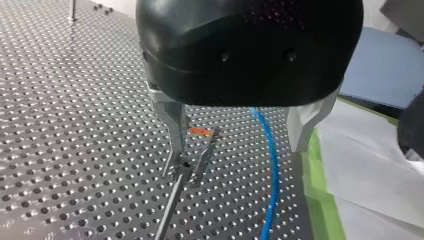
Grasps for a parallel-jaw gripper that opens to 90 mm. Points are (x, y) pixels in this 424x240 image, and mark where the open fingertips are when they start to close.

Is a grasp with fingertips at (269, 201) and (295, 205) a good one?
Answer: No

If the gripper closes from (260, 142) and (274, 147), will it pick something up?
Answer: Yes

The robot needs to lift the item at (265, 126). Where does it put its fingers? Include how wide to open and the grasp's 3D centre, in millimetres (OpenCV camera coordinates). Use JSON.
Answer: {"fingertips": [[261, 151], [278, 155]], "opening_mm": 32, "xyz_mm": [93, 41, 519]}

